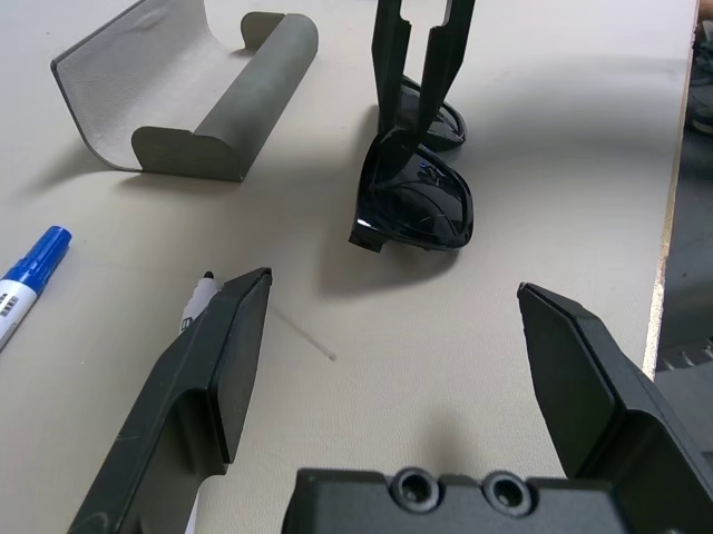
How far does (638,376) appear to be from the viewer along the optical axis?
0.080m

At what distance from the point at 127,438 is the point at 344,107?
24.1cm

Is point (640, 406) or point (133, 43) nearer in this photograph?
point (640, 406)

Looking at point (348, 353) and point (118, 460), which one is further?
point (348, 353)

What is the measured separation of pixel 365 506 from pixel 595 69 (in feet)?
1.090

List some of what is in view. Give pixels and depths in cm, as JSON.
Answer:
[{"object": "sunglasses", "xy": [414, 200], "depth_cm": 18.3}, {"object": "black-capped pen", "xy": [198, 298], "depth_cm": 16.6}]

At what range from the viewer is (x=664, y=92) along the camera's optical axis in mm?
269

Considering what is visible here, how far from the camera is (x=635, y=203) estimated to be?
203 mm

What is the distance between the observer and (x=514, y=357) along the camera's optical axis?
0.503 feet

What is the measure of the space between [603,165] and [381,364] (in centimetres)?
16.3

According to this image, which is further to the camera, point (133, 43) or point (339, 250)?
point (133, 43)

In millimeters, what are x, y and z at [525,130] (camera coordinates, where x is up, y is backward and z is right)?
(76, -246, 99)

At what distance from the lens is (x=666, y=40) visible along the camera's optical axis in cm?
31.9

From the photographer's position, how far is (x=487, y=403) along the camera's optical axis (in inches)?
5.62

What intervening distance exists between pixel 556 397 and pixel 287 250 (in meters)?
0.125

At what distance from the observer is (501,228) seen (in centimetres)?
19.6

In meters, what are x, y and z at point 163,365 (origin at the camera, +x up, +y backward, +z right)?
(-0.019, -0.081, -0.035)

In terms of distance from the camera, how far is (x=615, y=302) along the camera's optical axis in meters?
0.167
